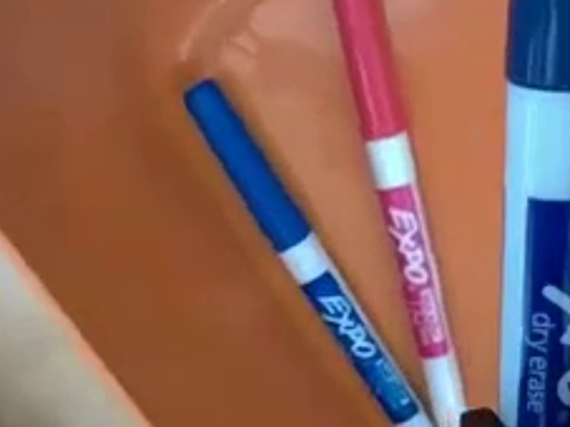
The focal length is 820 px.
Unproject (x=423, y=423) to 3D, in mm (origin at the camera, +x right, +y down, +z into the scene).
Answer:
(41, 62, 234)

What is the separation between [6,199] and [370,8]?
98mm

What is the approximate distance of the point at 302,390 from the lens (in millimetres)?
226

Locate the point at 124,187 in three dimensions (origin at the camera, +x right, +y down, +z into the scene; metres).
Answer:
(-0.037, -0.006, 0.207)

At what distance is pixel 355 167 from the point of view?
223mm

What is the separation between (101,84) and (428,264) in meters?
0.093

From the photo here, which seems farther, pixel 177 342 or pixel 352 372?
pixel 352 372

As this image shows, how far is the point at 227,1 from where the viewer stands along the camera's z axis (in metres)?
0.217

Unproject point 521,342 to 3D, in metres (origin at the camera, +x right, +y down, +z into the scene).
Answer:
(0.026, 0.014, 0.086)

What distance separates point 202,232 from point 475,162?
7.5 cm

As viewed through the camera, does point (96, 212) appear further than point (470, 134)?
No

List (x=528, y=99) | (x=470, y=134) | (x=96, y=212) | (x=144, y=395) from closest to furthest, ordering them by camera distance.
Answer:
1. (x=528, y=99)
2. (x=144, y=395)
3. (x=96, y=212)
4. (x=470, y=134)

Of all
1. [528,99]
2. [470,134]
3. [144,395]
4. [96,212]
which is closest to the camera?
[528,99]

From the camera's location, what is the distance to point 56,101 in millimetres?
190

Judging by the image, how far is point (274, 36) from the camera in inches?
8.63

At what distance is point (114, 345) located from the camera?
172mm

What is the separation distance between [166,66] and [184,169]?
0.026 meters

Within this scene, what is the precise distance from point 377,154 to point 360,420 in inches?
3.12

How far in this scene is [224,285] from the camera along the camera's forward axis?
223 millimetres

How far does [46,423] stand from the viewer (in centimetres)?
26.4

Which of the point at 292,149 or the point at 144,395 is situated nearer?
the point at 144,395

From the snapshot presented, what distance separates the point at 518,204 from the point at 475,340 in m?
0.154

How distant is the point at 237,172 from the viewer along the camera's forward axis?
0.220 metres
